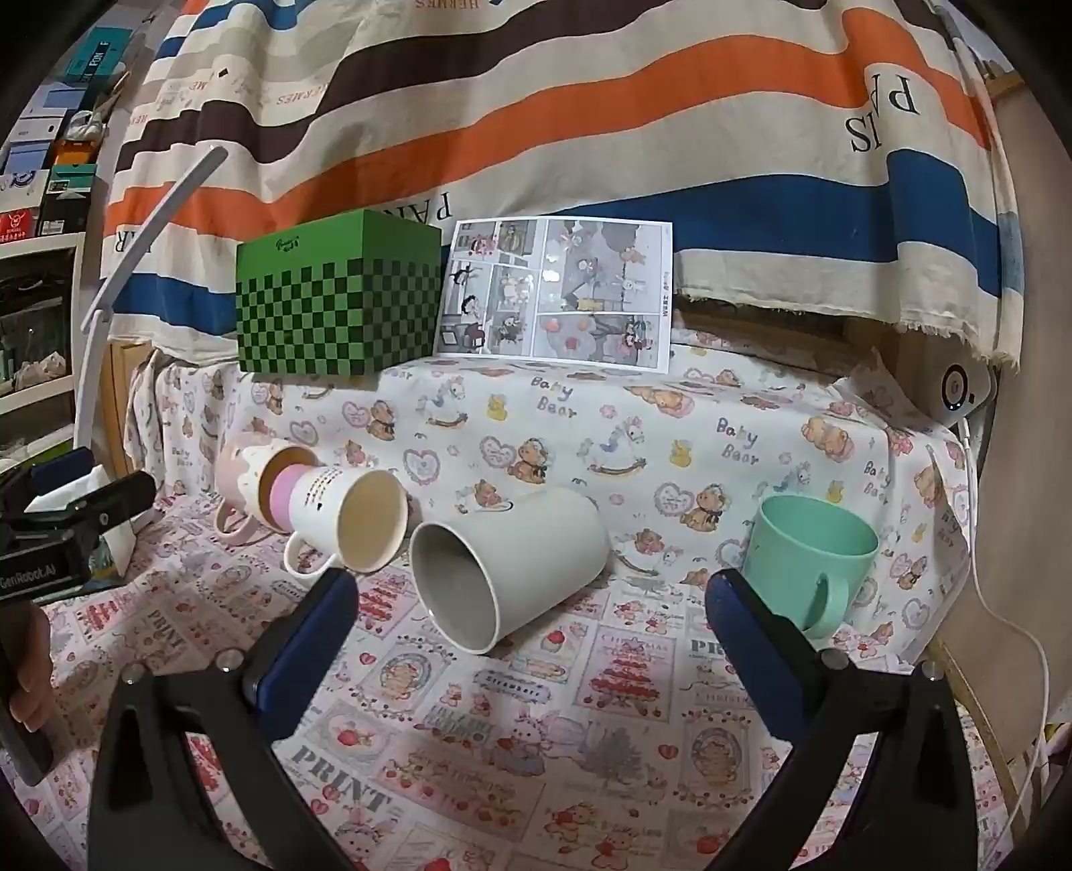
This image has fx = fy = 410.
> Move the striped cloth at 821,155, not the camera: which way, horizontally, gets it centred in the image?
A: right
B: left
B
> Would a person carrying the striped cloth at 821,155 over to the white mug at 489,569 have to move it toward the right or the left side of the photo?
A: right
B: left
B
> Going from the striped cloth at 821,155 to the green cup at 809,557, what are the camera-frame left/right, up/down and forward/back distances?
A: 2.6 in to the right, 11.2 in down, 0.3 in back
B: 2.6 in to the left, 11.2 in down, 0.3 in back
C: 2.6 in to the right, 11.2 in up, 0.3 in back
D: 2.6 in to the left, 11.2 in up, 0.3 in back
B
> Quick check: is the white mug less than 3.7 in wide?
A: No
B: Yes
B
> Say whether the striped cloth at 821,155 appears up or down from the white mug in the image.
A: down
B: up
B
